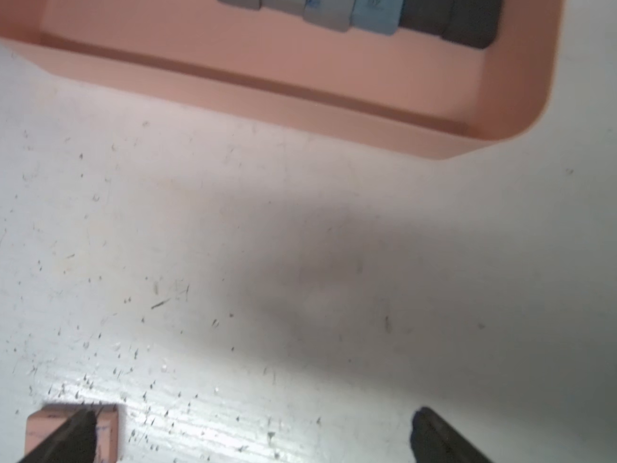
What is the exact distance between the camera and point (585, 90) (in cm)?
20.2

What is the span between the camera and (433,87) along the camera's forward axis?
19.2 cm

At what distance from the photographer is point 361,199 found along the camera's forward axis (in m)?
0.18

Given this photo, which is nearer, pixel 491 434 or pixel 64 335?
pixel 64 335

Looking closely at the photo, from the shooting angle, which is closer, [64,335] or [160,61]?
[64,335]

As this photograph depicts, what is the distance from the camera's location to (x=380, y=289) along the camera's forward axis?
0.18 m

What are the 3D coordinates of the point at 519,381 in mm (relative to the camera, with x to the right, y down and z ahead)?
(105, 71, 180)

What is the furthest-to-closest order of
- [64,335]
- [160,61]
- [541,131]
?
[541,131] → [160,61] → [64,335]

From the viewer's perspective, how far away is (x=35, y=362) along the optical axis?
0.486 ft

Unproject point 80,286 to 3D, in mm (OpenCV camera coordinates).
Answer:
(-126, 28, 156)

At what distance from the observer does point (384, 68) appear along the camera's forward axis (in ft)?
0.62

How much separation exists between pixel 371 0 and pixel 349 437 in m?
0.21

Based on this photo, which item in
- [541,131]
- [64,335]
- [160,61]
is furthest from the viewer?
[541,131]

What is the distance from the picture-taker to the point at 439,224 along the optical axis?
7.29 inches

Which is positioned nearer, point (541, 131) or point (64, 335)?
point (64, 335)

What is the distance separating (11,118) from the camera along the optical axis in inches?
6.36

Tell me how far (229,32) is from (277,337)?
0.16m

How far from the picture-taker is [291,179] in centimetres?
17.8

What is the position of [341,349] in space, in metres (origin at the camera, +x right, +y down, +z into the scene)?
(0.016, 0.058, 0.171)

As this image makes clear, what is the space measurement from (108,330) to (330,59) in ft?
0.61

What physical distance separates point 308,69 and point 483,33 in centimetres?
9.2

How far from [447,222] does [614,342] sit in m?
0.10

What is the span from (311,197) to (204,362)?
0.10 m
